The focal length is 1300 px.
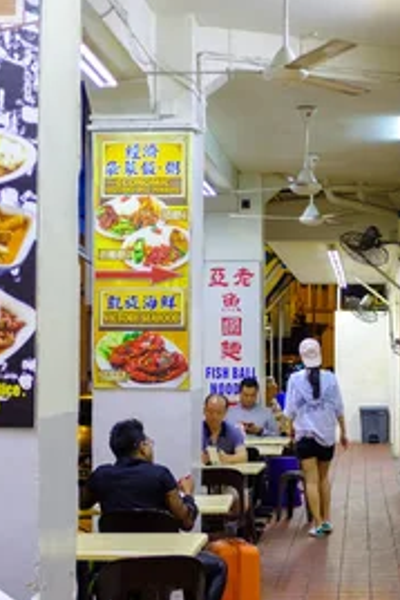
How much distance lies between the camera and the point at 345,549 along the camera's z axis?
440 inches

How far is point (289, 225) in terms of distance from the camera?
20.1 meters

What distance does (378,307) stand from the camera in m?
25.1

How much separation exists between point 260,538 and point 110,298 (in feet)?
11.6

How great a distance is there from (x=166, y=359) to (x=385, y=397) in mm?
18293

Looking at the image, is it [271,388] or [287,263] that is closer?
[271,388]

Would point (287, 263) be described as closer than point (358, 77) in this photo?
No

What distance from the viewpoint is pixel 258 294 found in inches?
652

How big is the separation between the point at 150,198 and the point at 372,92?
309 cm

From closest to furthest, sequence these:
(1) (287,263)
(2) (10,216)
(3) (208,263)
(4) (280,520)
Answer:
(2) (10,216) < (4) (280,520) < (3) (208,263) < (1) (287,263)

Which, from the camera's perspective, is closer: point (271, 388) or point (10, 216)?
point (10, 216)

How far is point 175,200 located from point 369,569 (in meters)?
3.22

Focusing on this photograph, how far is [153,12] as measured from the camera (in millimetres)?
9665

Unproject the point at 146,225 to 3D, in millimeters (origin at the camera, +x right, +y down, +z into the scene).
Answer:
(-384, -533, 9491)

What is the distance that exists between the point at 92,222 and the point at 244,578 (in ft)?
10.8

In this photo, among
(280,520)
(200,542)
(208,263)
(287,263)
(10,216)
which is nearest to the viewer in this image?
(10,216)

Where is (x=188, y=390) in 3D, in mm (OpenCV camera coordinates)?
(-81, 651, 9368)

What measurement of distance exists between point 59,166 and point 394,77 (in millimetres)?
6331

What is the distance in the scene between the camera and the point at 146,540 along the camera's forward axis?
5924 millimetres

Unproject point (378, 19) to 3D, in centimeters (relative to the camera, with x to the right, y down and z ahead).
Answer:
(131, -205, 974)

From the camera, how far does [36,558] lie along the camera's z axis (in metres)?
4.46

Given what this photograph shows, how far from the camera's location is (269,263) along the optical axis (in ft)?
73.4

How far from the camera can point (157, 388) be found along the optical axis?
9.40 meters
